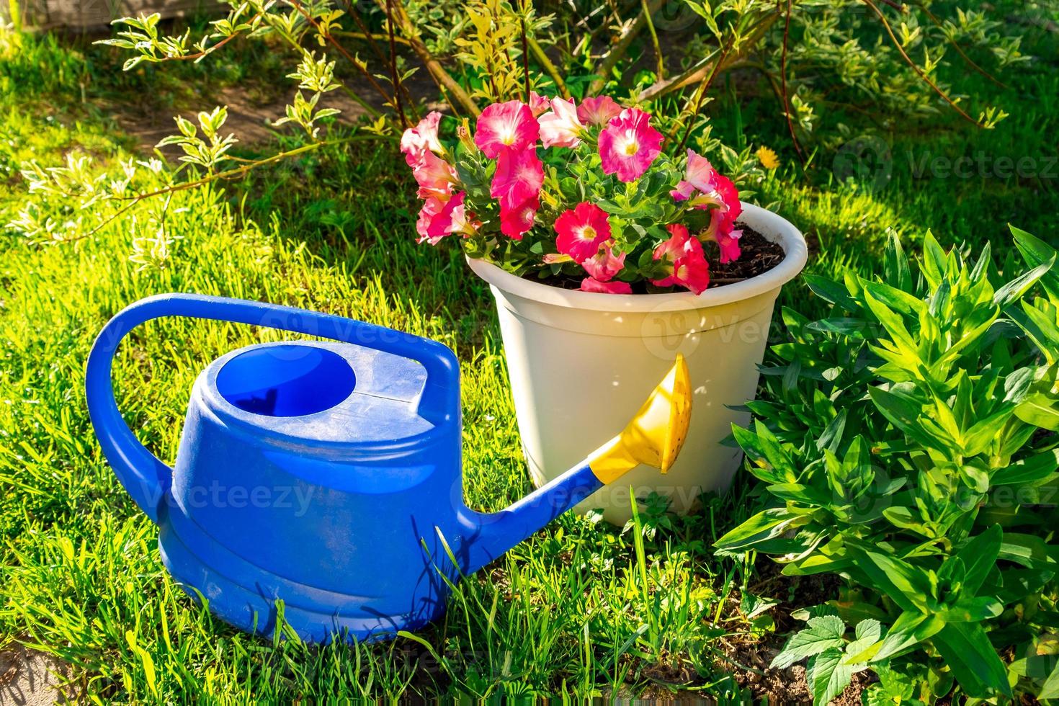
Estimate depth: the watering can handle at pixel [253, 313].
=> 44.0in
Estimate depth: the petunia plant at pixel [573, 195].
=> 50.8in
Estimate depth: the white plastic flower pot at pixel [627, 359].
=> 50.8in
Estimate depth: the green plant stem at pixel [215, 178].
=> 61.8in
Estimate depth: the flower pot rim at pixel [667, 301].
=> 49.1in
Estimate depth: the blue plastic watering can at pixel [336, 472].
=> 45.0in
